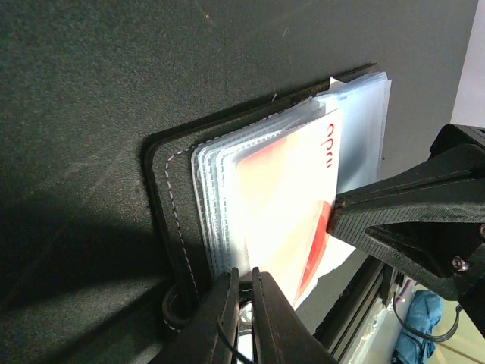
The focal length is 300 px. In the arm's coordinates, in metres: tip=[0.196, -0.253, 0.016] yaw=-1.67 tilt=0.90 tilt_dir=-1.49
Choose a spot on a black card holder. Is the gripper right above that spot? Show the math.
Black card holder: at (169, 148)
Spot straight below the gripper: (238, 283)
Error right in the image ≈ -0.019 m
Error up in the image ≈ 0.046 m
Image right, in the arm's axes = (cos(yaw), sin(yaw)) = (cos(-1.67), sin(-1.67)) = (-0.099, -0.995)
Image up, in the arm's axes = (-sin(yaw), cos(yaw)) = (0.995, -0.099)
Move = error right · image right + error up · image up = -0.019 · (-0.099, -0.995) + 0.046 · (0.995, -0.099) = (0.048, 0.014) m
Target = tip + move = (0.196, -0.253) + (0.048, 0.014) = (0.244, -0.239) m
Length of the move = √(0.048² + 0.014²) = 0.050 m
Lined up (within 0.02 m)? 0.050 ≥ 0.02, so no
